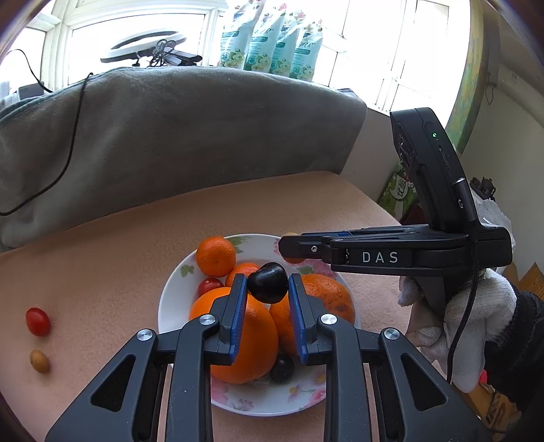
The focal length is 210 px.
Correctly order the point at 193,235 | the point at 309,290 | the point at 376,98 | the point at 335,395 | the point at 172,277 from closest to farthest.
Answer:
the point at 335,395 < the point at 309,290 < the point at 172,277 < the point at 193,235 < the point at 376,98

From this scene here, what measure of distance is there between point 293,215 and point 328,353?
0.258 metres

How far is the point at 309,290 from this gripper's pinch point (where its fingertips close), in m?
0.040

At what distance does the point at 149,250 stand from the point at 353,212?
1.083ft

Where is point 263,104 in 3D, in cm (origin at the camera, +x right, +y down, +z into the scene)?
(-0.7, -17.0, 25.8)

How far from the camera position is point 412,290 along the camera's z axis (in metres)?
0.111

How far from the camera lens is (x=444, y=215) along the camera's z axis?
88 mm

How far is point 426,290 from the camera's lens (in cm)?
10.2

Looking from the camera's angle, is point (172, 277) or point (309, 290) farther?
point (172, 277)

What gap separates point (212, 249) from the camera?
0.175 meters

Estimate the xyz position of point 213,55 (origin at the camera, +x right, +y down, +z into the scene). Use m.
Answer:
(-0.130, -0.406, 0.362)

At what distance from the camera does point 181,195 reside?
285 millimetres

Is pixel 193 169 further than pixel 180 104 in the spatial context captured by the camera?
Yes

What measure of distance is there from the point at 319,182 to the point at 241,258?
25.7 centimetres

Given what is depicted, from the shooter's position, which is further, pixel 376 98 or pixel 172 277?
pixel 376 98

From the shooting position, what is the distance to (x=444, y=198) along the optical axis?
0.286ft

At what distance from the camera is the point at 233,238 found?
221 millimetres

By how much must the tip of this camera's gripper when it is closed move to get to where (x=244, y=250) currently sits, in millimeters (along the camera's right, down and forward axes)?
(-25, -9, 92)

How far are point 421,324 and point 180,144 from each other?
0.986 ft

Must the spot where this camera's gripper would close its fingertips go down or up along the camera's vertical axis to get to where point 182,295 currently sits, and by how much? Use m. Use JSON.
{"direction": "down", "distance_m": 0.028}

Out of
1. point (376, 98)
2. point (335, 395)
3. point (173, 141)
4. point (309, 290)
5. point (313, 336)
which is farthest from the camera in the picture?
point (376, 98)

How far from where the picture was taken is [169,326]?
142 mm

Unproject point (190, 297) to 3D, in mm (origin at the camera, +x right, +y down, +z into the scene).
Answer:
(-71, 65, 175)

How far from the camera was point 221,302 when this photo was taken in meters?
0.094

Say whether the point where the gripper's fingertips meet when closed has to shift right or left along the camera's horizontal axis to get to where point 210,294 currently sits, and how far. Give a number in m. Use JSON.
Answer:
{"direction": "left", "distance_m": 0.042}

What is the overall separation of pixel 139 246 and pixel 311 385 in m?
0.235

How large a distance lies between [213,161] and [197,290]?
178 millimetres
